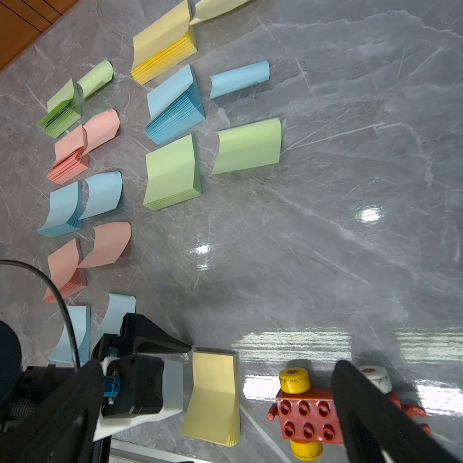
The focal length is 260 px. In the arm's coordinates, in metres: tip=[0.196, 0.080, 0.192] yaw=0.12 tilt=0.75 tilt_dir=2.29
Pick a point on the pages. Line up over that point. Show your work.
Pages: at (248, 146)
Going straight down, the gripper lands at: (305, 305)
Offset right in the picture ≈ -0.054 m
Offset up in the picture ≈ 0.160 m
Picture right, in the arm's axes = (cos(yaw), sin(yaw)) = (cos(0.12), sin(0.12)) = (0.993, 0.120)
Picture up, in the arm's axes = (-sin(yaw), cos(yaw)) = (-0.120, 0.993)
Move = offset right × picture right + offset up × picture up = -0.054 × (0.993, 0.120) + 0.160 × (-0.120, 0.993) = (-0.073, 0.152) m
Goal = tip + move = (0.196, 0.080) + (-0.073, 0.152) = (0.123, 0.232) m
Length of the move = √((-0.073)² + 0.152²) = 0.169 m
Lined up before moving (within 0.02 m)? 0.169 ≥ 0.02, so no
